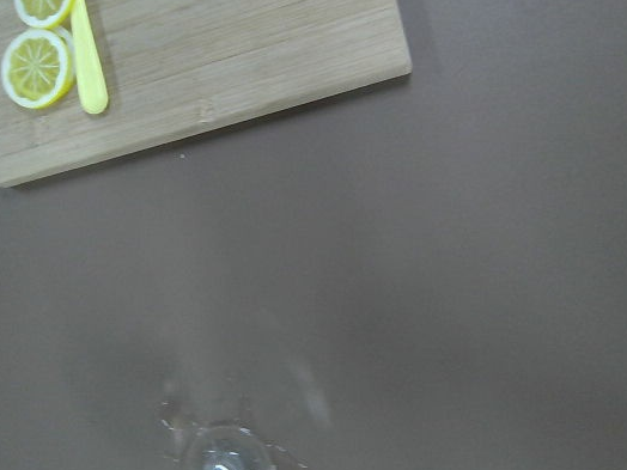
**Question:** camera to the surface at (x=22, y=313) distance pls
(in inches) Return JSON.
**Answer:** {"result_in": 17.2}

**Question:** If you measured straight from the surface at (x=523, y=428) to the surface at (x=484, y=335) with a ruler, what would you get, in inches? Return JSON.
**Answer:** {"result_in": 2.5}

**Question:** Report the depth value at the surface at (x=166, y=406). (in inches) Return JSON.
**Answer:** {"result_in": 16.2}

